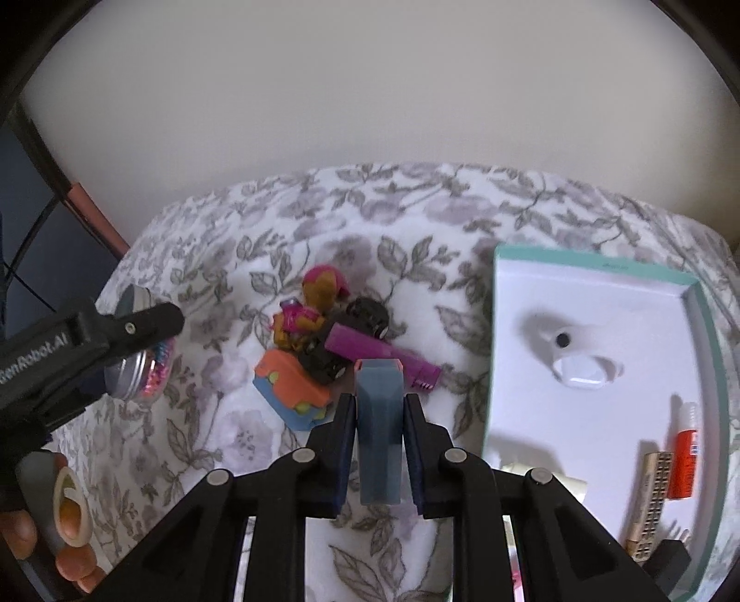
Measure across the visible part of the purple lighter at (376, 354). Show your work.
Actual span ≈ 8.0 cm
Edge pixels: (329, 334), (437, 380)
Span in the image = √((437 − 329)² + (380 − 334)²) = 117 px
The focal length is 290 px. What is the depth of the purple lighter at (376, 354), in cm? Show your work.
Distance = focal length × actual span / span in the image = 290 × 8.0 / 117 = 19.8 cm
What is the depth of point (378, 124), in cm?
31.7
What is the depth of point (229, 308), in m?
0.29
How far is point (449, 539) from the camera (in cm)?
14.0
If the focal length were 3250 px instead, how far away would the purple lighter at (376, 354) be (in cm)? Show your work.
Distance = focal length × actual span / span in the image = 3250 × 8.0 / 117 = 222.2 cm
